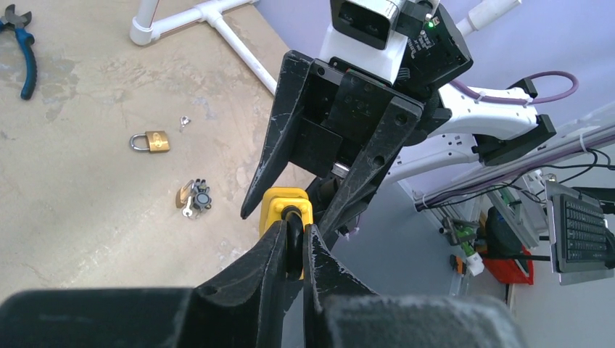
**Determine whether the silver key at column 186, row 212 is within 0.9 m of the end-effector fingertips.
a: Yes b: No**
a

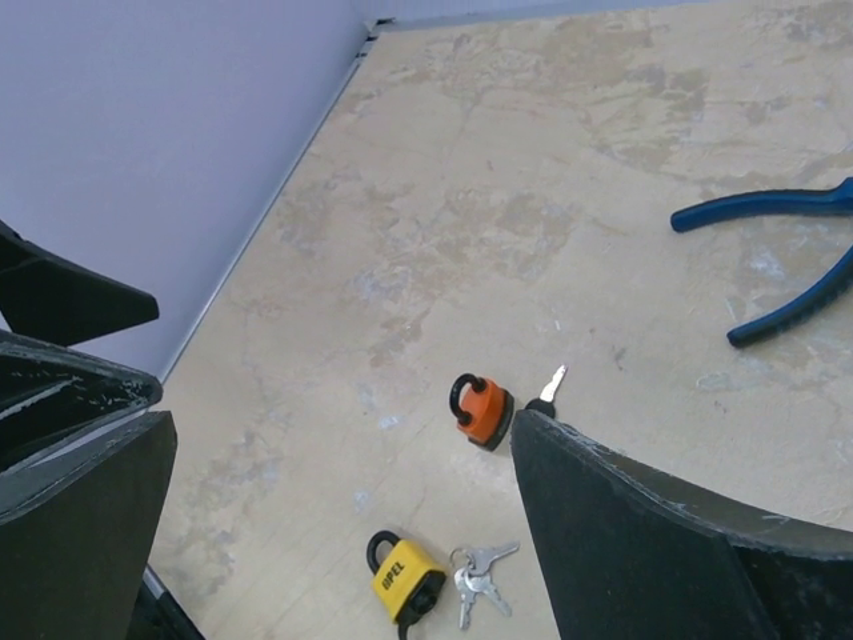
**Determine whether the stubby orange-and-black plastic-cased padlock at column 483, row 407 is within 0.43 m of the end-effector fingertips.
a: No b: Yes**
b

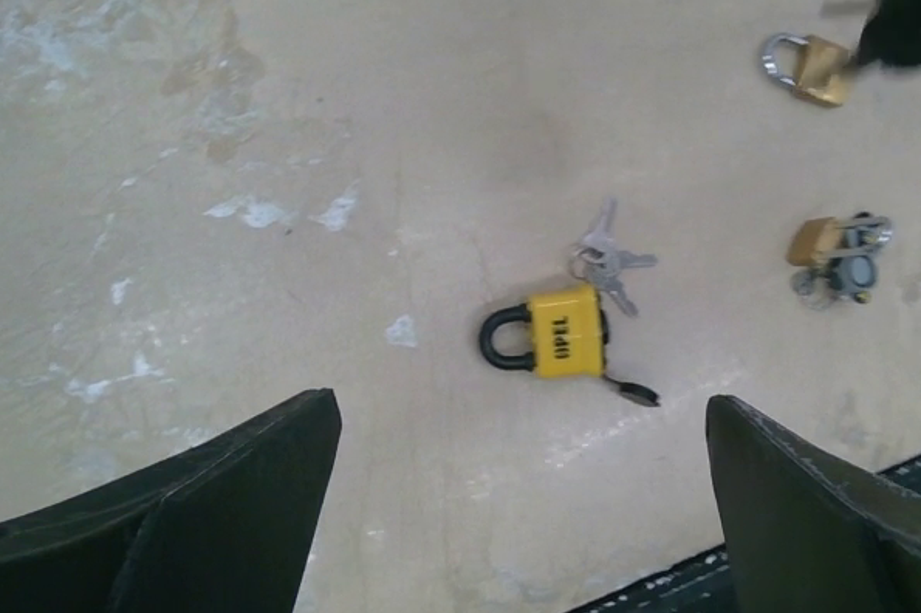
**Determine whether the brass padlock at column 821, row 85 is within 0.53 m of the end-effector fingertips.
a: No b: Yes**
b

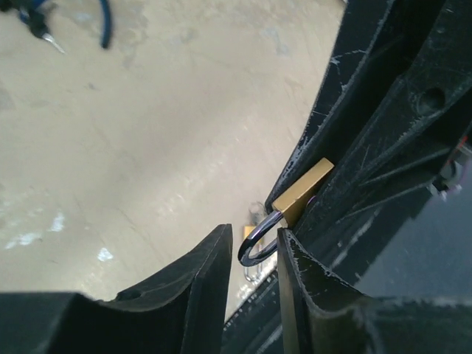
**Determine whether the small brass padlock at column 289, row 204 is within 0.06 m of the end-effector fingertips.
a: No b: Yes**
b

